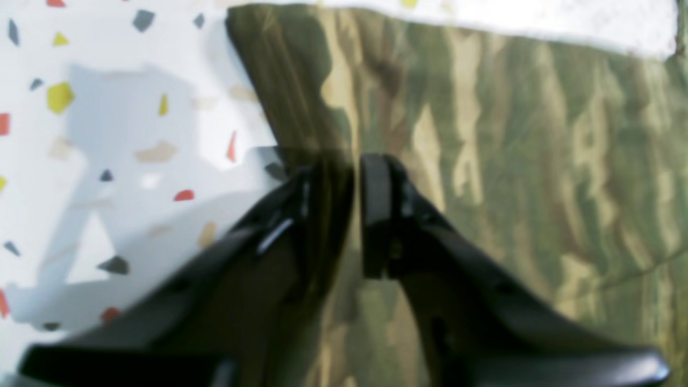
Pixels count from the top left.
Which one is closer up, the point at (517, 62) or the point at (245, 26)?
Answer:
The point at (245, 26).
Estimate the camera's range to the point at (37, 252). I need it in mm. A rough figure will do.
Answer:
~102 mm.
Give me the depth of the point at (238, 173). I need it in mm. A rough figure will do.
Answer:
~122 mm.
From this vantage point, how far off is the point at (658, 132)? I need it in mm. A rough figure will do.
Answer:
~196 mm.
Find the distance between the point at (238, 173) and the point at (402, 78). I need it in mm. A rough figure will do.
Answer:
~88 mm.
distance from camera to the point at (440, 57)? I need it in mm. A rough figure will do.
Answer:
~147 mm.
